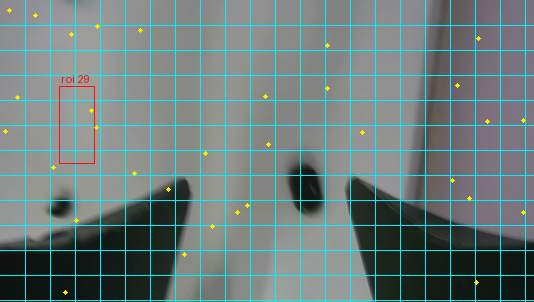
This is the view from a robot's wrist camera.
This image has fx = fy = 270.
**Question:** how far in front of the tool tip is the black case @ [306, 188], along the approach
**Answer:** 4.1 inches

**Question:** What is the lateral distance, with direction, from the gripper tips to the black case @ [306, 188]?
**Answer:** Right: 1.9 inches

